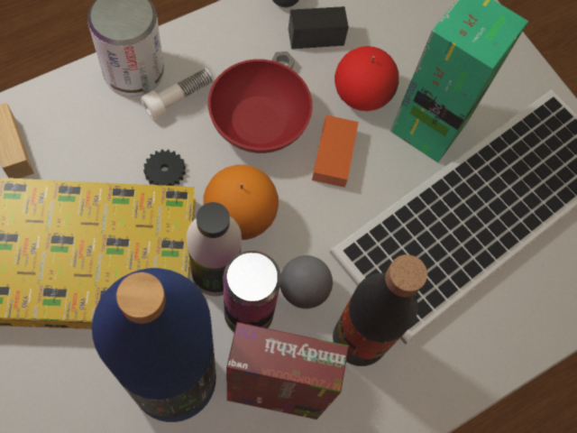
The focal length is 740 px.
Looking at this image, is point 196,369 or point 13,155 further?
point 13,155

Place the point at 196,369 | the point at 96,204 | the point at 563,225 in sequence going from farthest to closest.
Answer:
1. the point at 563,225
2. the point at 96,204
3. the point at 196,369

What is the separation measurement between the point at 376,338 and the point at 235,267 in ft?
0.47

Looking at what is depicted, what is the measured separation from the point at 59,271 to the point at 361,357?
32.4cm

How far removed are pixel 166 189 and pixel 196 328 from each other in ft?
0.99

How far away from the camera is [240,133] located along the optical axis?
0.87m

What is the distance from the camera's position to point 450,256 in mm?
820

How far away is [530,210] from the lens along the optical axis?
84.9 cm

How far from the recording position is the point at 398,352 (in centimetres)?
79.2

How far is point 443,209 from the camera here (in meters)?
0.84

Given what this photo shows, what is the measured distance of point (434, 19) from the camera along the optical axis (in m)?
0.96

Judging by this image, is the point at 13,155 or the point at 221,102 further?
the point at 221,102

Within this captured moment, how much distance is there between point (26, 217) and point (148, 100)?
0.625 feet

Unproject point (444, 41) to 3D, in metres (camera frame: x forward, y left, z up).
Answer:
(0.709, -0.150, 0.169)

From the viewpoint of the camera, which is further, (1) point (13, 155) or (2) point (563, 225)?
(2) point (563, 225)

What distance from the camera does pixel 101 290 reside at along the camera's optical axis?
0.76m

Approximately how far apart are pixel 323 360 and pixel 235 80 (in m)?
0.40

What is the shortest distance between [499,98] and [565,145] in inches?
3.94

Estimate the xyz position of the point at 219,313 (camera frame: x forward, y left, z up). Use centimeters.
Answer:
(79.4, 7.4, -10.4)

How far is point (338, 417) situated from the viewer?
29.99 inches

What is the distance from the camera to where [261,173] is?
0.79 m

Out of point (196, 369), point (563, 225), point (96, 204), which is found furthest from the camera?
point (563, 225)

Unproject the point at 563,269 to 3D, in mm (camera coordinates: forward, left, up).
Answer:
(843, -315, -60)
